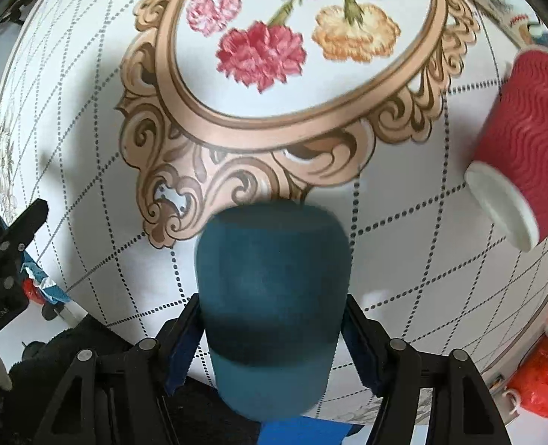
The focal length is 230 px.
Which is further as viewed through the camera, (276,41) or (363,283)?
(363,283)

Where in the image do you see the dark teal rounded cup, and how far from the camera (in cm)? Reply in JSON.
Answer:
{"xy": [273, 305], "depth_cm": 7.0}

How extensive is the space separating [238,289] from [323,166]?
6.4cm

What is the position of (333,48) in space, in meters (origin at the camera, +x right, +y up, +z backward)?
(0.027, 0.079, -0.080)

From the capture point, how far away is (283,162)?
10.1 cm

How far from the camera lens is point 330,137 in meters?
0.095

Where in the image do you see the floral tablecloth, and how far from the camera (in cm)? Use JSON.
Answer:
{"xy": [404, 245], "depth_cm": 10.7}

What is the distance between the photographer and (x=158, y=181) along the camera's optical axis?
11.0 centimetres

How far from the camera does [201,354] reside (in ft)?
0.517

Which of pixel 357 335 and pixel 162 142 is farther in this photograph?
pixel 162 142

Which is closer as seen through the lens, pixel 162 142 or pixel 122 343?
pixel 162 142

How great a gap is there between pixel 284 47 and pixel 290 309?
10.8 cm

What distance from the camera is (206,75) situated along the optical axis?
3.54 inches

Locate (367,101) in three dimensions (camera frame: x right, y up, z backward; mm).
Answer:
(42, 55, -87)

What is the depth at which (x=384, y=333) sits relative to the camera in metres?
0.074

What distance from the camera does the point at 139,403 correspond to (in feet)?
0.127

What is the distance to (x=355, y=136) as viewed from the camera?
9.3cm

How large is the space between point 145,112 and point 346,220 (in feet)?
0.383

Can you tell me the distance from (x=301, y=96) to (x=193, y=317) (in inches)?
4.13
